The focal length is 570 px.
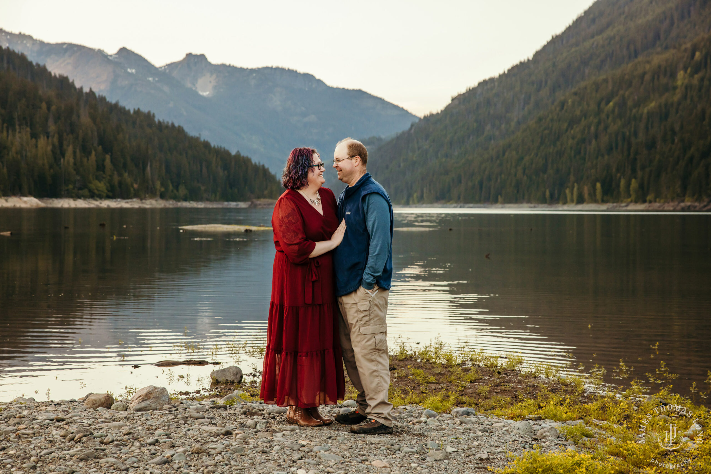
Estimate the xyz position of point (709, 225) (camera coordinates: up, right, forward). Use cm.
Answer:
(153, 4537, 7256)

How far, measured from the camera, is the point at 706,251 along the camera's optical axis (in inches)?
1548

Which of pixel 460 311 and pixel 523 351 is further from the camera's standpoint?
pixel 460 311

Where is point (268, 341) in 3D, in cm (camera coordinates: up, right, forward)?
(-126, -105, 683)

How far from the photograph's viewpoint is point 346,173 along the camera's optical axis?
6.70 metres

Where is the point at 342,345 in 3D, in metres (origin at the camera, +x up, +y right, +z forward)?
(-1.32, -0.16, 6.89)

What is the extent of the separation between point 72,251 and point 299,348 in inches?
1307

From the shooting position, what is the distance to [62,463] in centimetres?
533

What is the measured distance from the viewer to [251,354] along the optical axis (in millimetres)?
12391

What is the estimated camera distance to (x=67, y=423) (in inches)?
257

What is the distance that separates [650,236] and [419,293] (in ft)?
134

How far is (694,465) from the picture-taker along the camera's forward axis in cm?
545

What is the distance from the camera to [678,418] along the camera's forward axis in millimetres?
7703

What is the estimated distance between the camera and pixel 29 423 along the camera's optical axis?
6.47m

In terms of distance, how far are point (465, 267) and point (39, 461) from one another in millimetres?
27226

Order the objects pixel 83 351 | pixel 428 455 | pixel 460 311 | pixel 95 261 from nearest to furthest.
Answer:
1. pixel 428 455
2. pixel 83 351
3. pixel 460 311
4. pixel 95 261

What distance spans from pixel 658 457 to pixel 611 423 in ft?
4.80

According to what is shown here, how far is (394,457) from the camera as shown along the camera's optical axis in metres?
5.78

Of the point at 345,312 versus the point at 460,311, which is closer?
the point at 345,312

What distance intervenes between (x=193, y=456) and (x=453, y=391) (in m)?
5.01

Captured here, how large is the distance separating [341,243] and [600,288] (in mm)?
19835

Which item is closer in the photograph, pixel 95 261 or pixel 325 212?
pixel 325 212

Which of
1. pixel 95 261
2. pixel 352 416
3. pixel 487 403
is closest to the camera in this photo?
pixel 352 416
